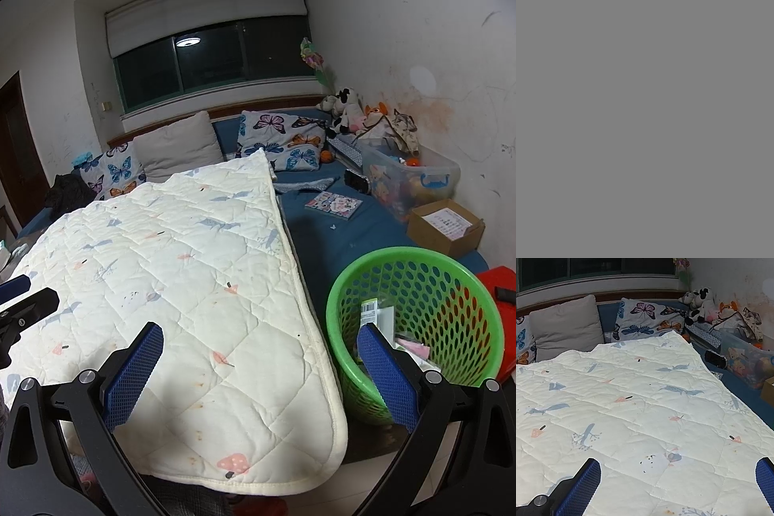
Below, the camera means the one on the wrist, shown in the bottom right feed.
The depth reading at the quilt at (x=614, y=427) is 0.317 m.
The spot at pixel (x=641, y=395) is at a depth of 0.401 m.
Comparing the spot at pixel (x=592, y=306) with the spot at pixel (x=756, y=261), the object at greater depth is the spot at pixel (x=592, y=306).
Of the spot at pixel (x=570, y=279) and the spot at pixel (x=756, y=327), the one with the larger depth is the spot at pixel (x=570, y=279).
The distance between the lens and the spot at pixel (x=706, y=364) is 1.237 m.
